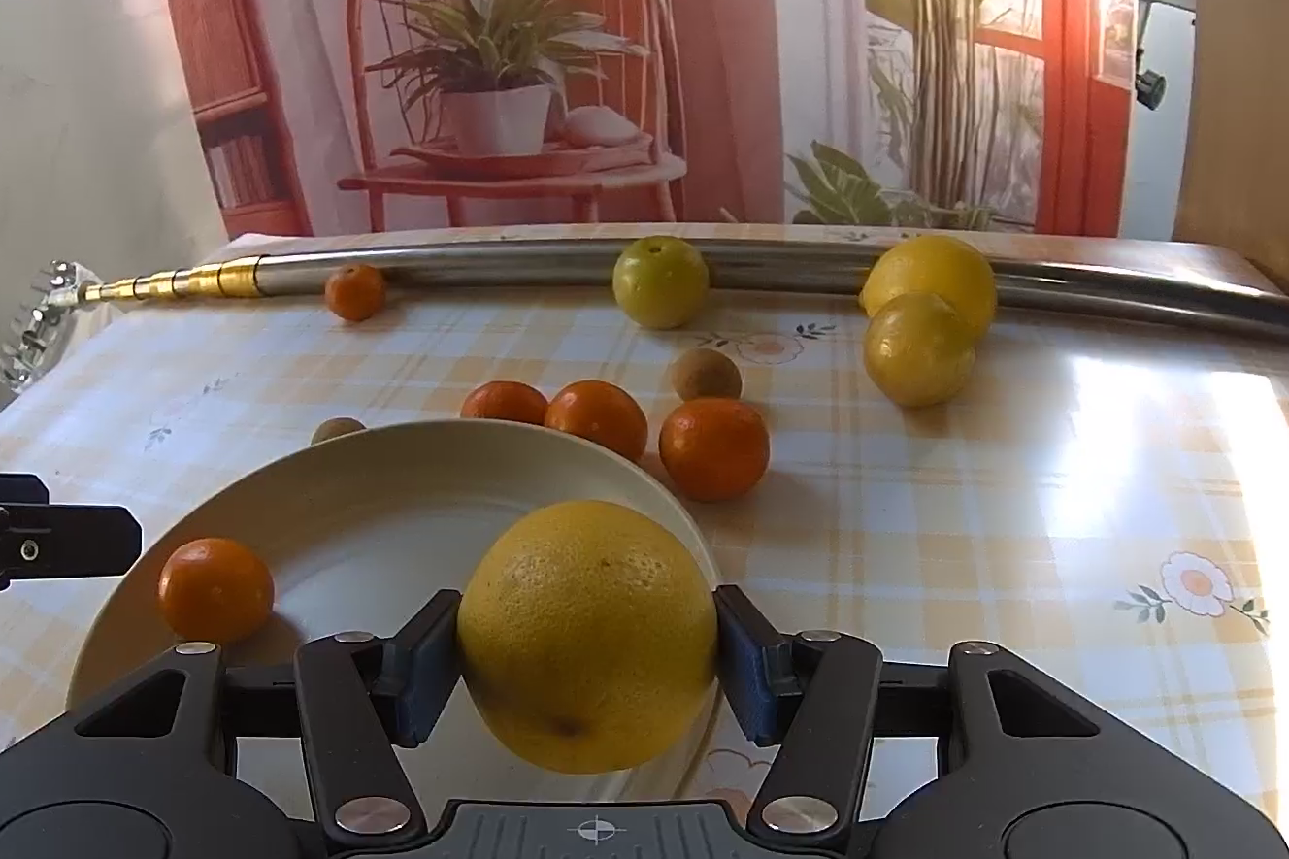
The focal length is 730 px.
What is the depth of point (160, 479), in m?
0.308
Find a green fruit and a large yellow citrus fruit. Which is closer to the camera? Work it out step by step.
Green fruit: pixel (661, 273), depth ≈ 34.2 cm
Large yellow citrus fruit: pixel (585, 614), depth ≈ 10.9 cm
Comparison: 10.9 < 34.2
Closer: large yellow citrus fruit
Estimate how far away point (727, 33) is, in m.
0.664
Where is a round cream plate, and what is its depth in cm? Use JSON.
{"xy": [359, 523], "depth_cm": 25.4}
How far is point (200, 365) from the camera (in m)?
0.407
